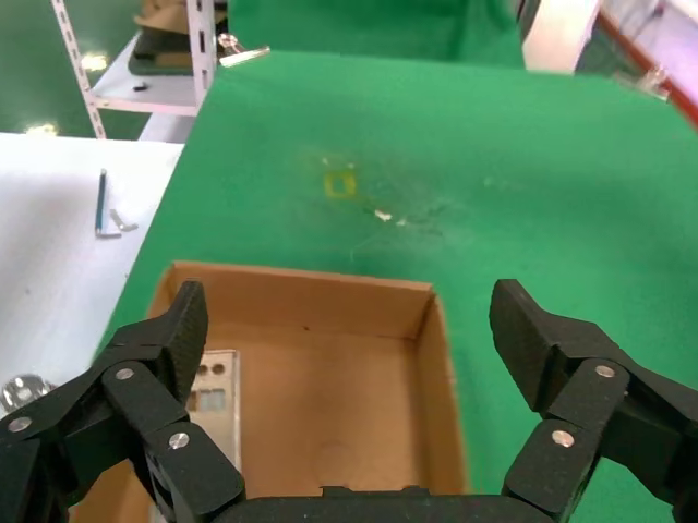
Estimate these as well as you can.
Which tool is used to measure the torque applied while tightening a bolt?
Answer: A torque wrench.
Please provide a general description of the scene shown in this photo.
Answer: A black two-fingered gripper is positioned over a work surface with a green covering, with an open brown cardboard box beneath it that holds a light-coloured item with openings. To the left is a white surface bearing small L-shaped tools, and a white metal shelving frame stands in the background.
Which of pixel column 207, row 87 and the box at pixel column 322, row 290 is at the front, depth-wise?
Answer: the box at pixel column 322, row 290
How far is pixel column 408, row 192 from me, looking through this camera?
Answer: 471 millimetres
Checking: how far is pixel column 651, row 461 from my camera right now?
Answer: 104 millimetres
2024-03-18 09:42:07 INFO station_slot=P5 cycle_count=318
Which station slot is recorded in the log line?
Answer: The recorded station slot is P5.
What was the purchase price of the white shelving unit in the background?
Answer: The price of the shelving unit cannot be determined from the photo.
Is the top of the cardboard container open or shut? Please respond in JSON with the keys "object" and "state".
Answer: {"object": "cardboard container", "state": "open"}
